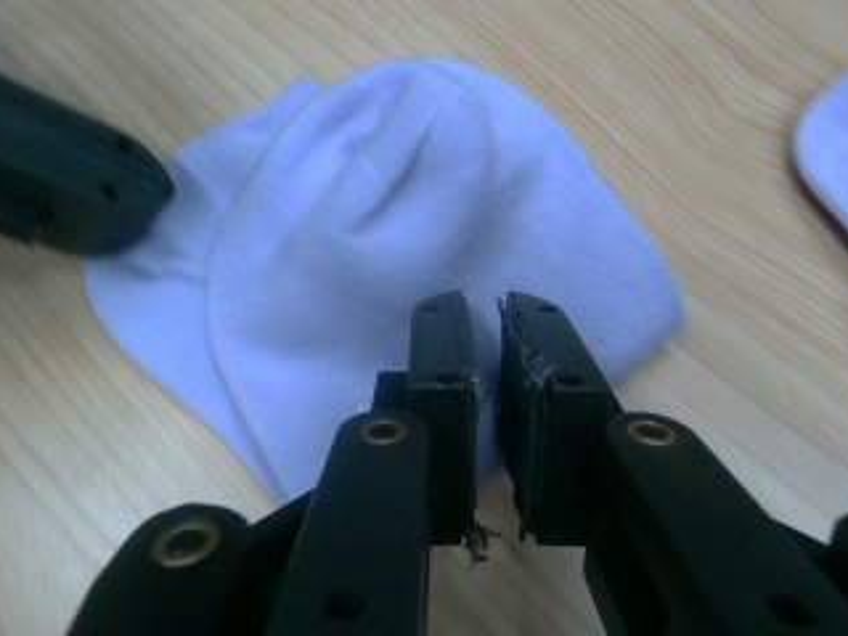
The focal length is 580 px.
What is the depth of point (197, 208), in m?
0.126
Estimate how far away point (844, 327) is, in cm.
12.1
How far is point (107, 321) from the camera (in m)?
0.116
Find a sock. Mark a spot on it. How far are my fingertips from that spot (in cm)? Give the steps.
Where the fingertips would meet: pixel (471, 351), depth ≈ 11.2 cm
Sock: pixel (401, 189), depth ≈ 10.9 cm
Forward = object depth − fingertip depth = 10.9 − 11.2 = -0.3 cm
Right of the fingertips ≈ -1.3 cm
Down from the fingertips ≈ -3.1 cm
Straight-line distance = √(forward² + right² + down²) = √((-0.3)² + (-1.3)² + (-3.1)²) = 3.4 cm
